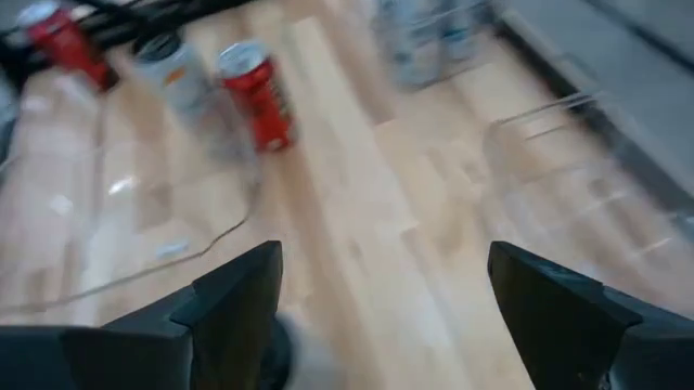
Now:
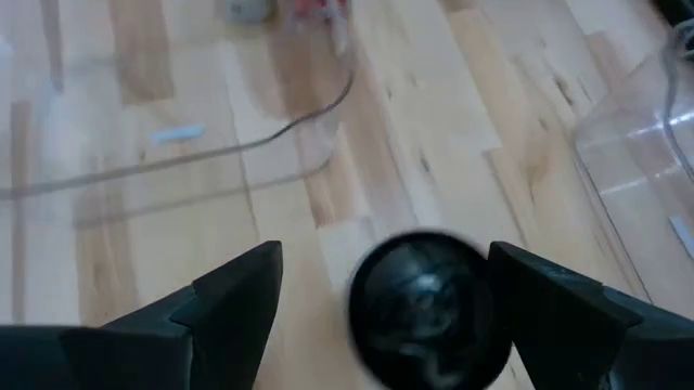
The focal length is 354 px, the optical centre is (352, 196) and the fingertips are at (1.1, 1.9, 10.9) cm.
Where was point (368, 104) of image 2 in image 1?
[309, 206]
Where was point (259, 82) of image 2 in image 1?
[230, 203]
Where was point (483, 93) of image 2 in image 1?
[402, 184]
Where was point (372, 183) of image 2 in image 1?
[314, 270]
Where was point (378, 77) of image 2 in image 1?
[318, 184]
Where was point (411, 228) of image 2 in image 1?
[346, 304]
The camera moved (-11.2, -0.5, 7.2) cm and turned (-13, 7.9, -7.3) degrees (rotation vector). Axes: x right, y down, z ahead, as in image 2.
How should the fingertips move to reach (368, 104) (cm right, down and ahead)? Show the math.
Same point in image 1: (309, 206)
Lens distortion: small
Corrected for the turn = (309, 206) rotated by (13, -7.9, 7.3) degrees = (261, 115)
Parallax in x = 261 − 368 = -107 px
Pixels from centre = 261 − 352 = -91 px
Depth = (focal length × move right − pixels from centre × move ahead) / parallax = (354 × (-11.2) − (-91) × 7.2) / (-107) = (-3964.8 − (-655.2)) / (-107) = -3309.6 / (-107) = 30.9 cm
Right of the camera = (x − centre x) × depth / focal length = (368 − 352) × 30.9 / 354 = 1.4 cm
Down from the camera = (y − centre y) × depth / focal length = (104 − 196) × 30.9 / 354 = -8.0 cm
From the fingertips = (right, down, depth) − fingertips = (1.4, -8.0, 30.9) − (1.1, 1.9, 10.9) = (0.3, -9.9, 20.0) cm
Is that point where the fingertips would close? no
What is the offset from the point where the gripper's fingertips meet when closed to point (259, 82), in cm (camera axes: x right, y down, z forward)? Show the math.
Same point in image 1: (230, 203)
Lens distortion: small
Corrected for the turn = (230, 203) rotated by (13, -7.9, 7.3) degrees = (173, 99)
Parallax in x = 173 − 259 = -86 px
Pixels from centre = 173 − 352 = -179 px
Depth = (focal length × move right − pixels from centre × move ahead) / parallax = (354 × (-11.2) − (-179) × 7.2) / (-86) = (-3964.8 − (-1288.8)) / (-86) = -2676 / (-86) = 31.1 cm
Right of the camera = (x − centre x) × depth / focal length = (259 − 352) × 31.1 / 354 = -8.2 cm
Down from the camera = (y − centre y) × depth / focal length = (82 − 196) × 31.1 / 354 = -10.0 cm
From the fingertips = (right, down, depth) − fingertips = (-8.2, -10.0, 31.1) − (1.1, 1.9, 10.9) = (-9.3, -11.9, 20.2) cm
Is that point where the fingertips would close? no
